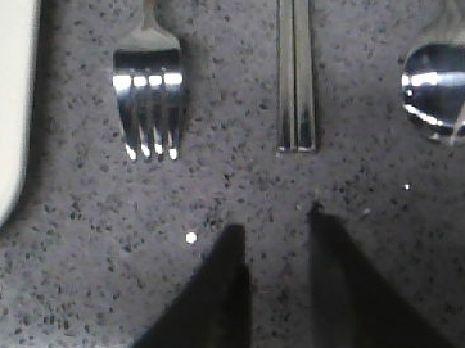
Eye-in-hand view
> On a mirror-reversed display of this view, which side of the spoon seen at (451, 84) would the fork seen at (149, 54) show up on, right or left? Return JSON.
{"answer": "right"}
> If this photo were rotated a quarter turn clockwise, would the slim shiny silver utensil seen at (297, 105) end up above or below the spoon seen at (451, 84)? Return JSON.
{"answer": "above"}
> Sliding the camera sideways to get the fork seen at (149, 54) out of the shot quickest, which way should it move, left or right? Return JSON.
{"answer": "right"}
